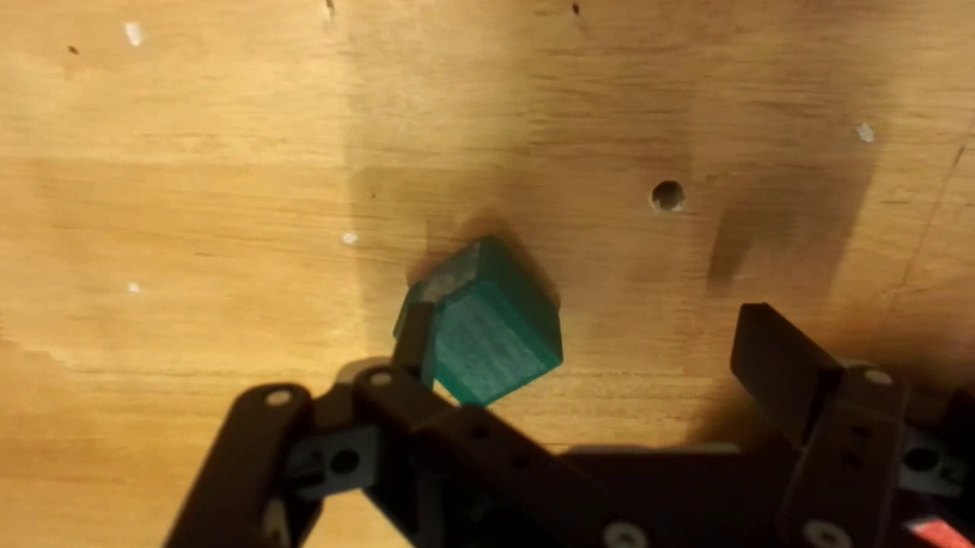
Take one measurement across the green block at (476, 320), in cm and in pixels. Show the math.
Actual span ≈ 4.7 cm
Opposite edges: (434, 267), (526, 382)
Span in pixels = √((526 - 434)² + (382 - 267)²) = 147 px
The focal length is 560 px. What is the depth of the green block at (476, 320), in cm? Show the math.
Depth = focal length × actual span / span in pixels = 560 × 4.7 / 147 = 17.9 cm
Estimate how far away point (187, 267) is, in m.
0.191
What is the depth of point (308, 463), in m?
0.108
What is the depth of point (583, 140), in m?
0.163
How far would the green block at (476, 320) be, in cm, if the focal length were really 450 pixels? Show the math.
Depth = focal length × actual span / span in pixels = 450 × 4.7 / 147 = 14.4 cm
